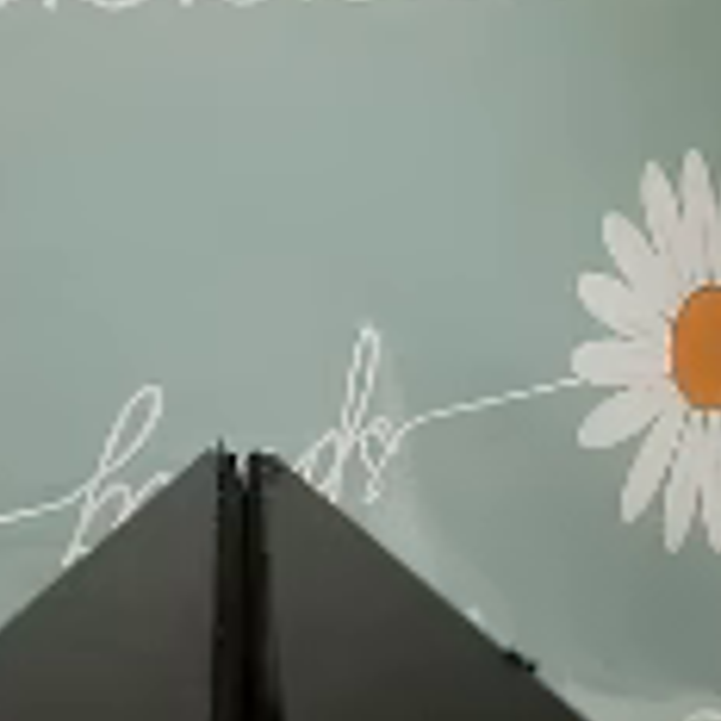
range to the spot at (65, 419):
0.334 metres.
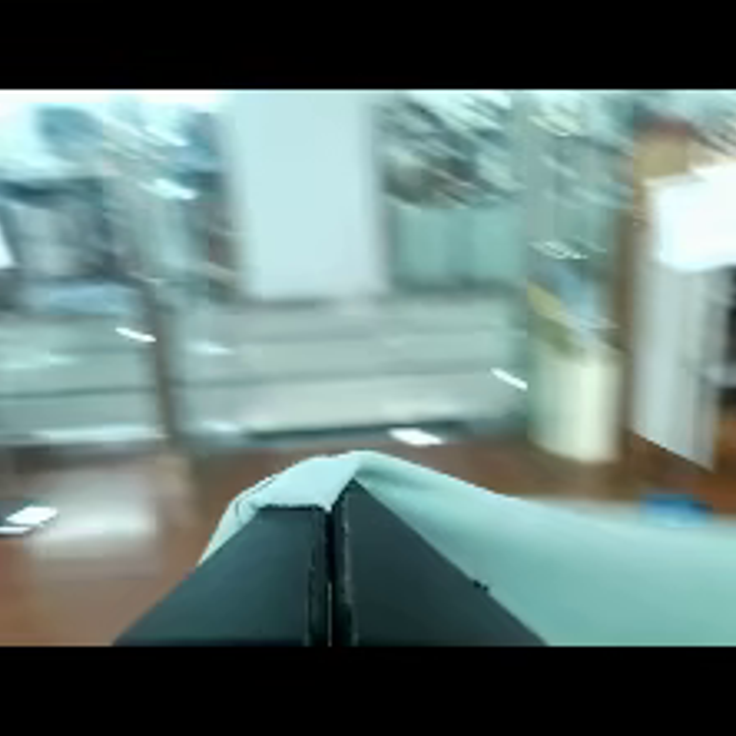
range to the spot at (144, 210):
1.922 metres.
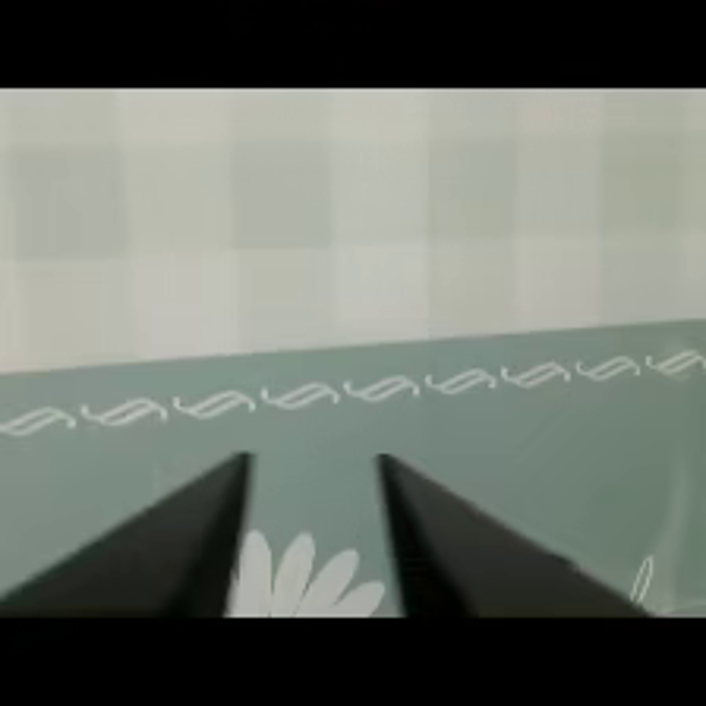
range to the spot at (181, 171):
0.284 metres.
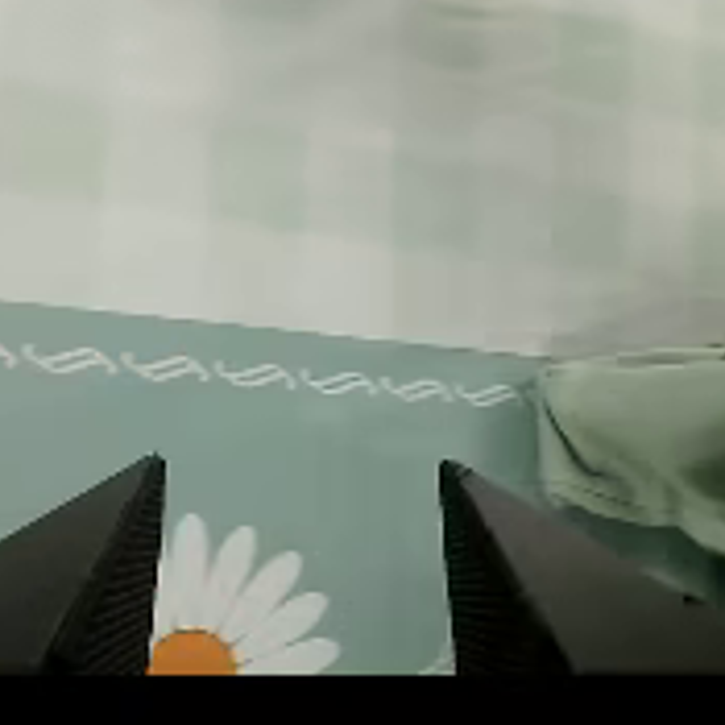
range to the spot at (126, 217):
0.357 metres.
